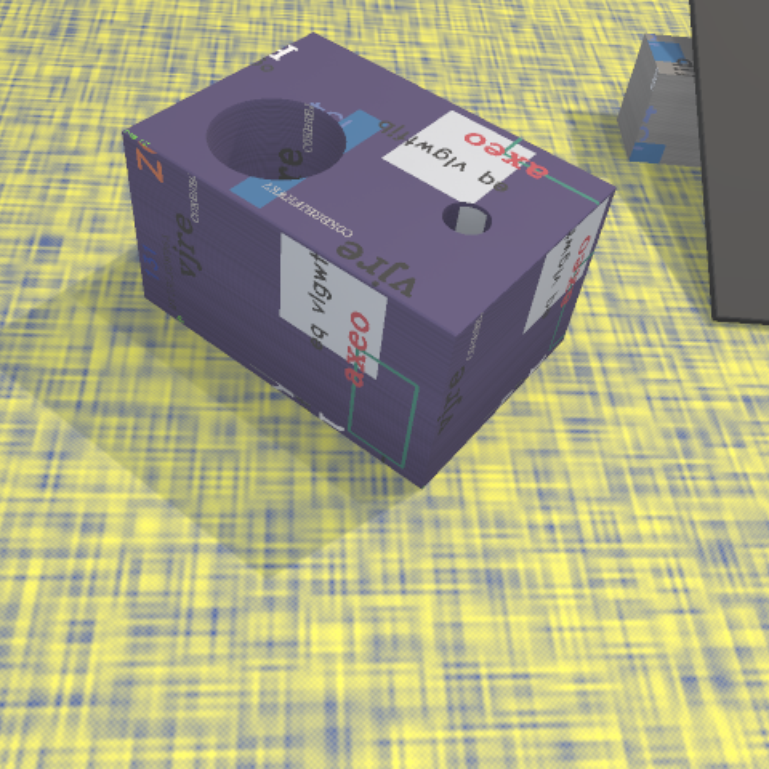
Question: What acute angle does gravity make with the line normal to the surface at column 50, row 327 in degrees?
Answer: 0°

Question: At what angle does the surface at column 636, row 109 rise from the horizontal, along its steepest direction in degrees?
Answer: 90°

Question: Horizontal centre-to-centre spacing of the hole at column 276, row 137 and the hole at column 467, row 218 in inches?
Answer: 2.6 inches

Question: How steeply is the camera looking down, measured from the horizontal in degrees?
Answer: 49°

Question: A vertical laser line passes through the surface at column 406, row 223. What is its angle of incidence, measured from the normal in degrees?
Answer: 0°

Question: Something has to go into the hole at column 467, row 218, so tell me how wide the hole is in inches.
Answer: 0.6 inches

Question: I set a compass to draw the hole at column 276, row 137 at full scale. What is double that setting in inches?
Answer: 1.7 inches

